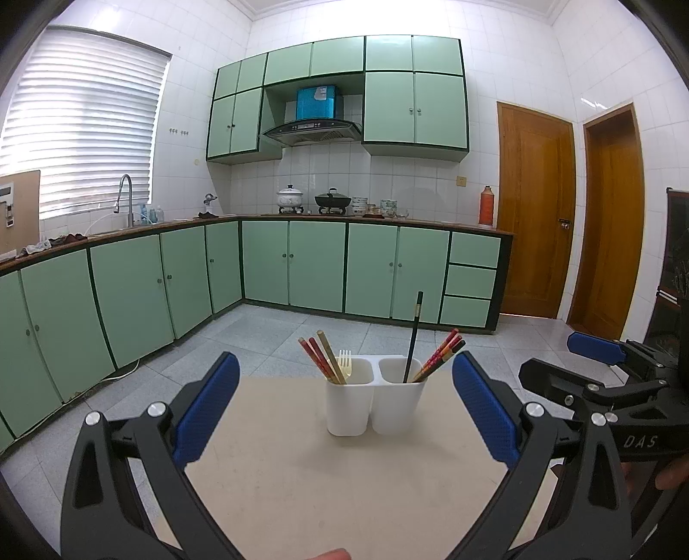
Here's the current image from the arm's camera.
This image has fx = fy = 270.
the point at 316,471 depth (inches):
12.3
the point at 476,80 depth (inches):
67.8
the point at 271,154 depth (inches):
88.8
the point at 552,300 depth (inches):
82.1
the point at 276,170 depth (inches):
97.9
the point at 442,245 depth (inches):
68.5
